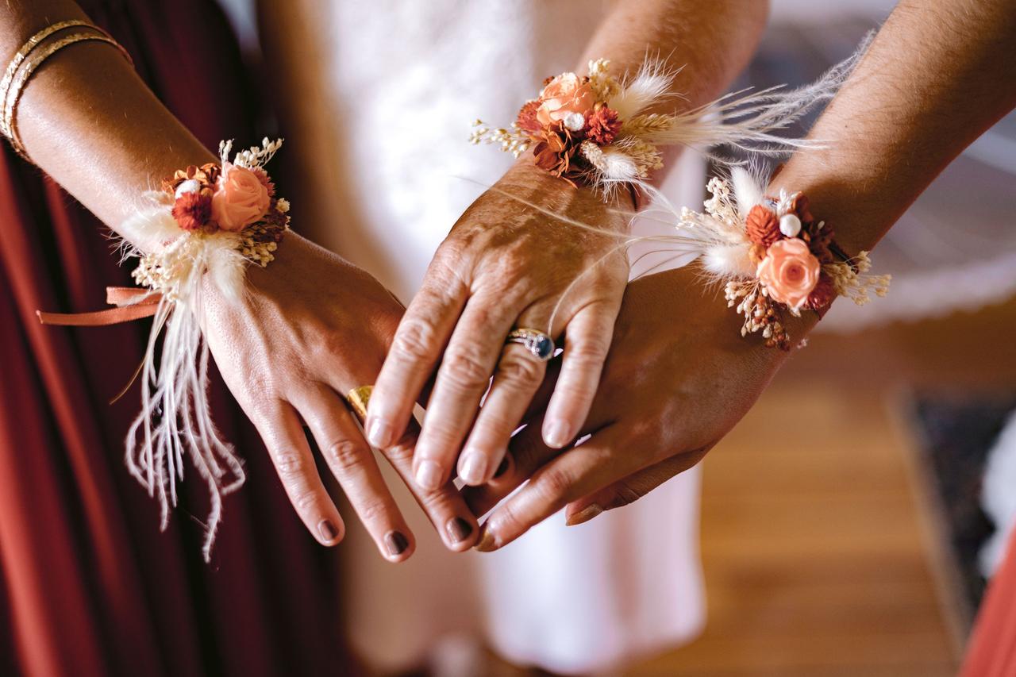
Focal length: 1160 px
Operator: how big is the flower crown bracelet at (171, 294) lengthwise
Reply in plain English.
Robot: Approximately 18.2 centimetres.
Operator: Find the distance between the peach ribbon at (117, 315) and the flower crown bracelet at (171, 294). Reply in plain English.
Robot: Straight line: 4.5 centimetres.
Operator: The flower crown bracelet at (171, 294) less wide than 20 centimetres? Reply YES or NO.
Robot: YES
